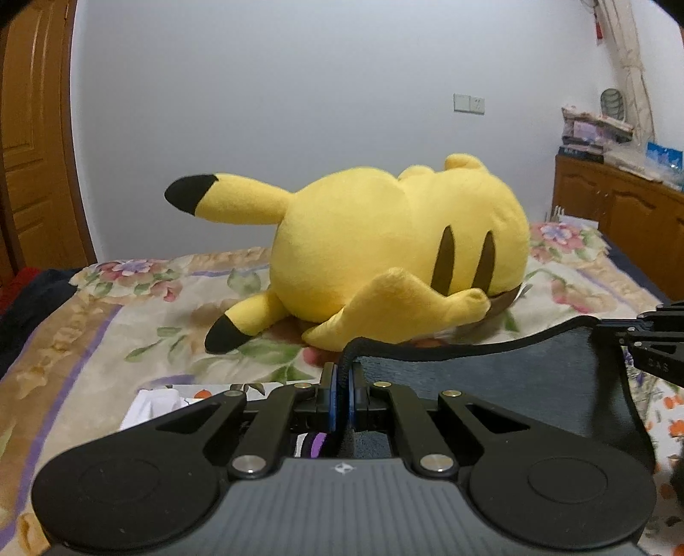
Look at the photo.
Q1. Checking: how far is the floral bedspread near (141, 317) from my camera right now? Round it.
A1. Approximately 0.48 m.

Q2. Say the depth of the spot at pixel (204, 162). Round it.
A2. Maybe 1.25 m.

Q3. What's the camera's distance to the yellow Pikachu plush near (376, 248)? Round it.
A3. It's about 0.37 m away.

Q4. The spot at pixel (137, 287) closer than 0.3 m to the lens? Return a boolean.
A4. False

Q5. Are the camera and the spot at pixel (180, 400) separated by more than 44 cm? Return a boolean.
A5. False

